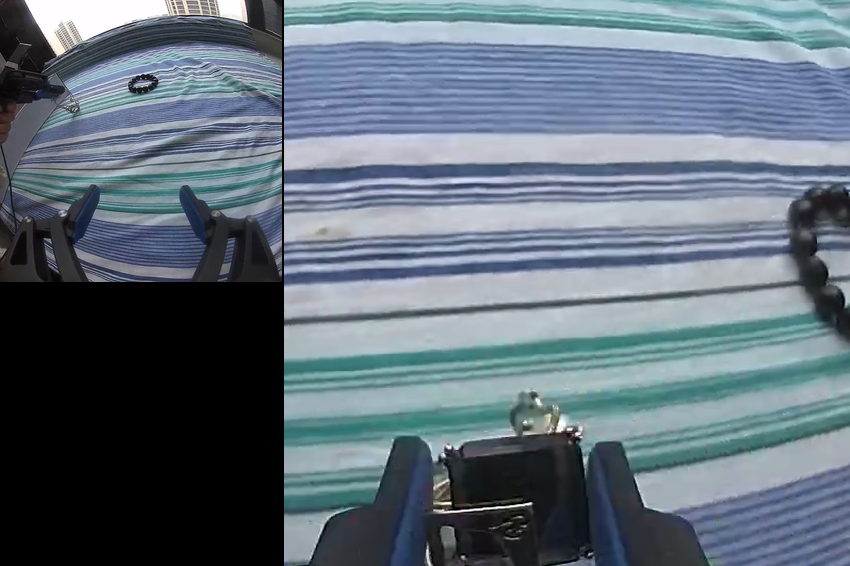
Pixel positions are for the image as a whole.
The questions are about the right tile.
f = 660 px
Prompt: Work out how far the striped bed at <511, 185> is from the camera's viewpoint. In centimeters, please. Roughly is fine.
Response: roughly 24 cm

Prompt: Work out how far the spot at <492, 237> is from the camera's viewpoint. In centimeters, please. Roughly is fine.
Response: roughly 23 cm

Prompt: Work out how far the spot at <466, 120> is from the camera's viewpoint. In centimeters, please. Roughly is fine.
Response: roughly 25 cm

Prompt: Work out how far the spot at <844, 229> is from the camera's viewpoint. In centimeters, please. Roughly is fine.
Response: roughly 28 cm

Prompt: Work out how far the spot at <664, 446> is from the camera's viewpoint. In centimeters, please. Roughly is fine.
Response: roughly 22 cm

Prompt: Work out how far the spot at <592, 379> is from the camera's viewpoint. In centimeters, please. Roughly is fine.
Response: roughly 22 cm

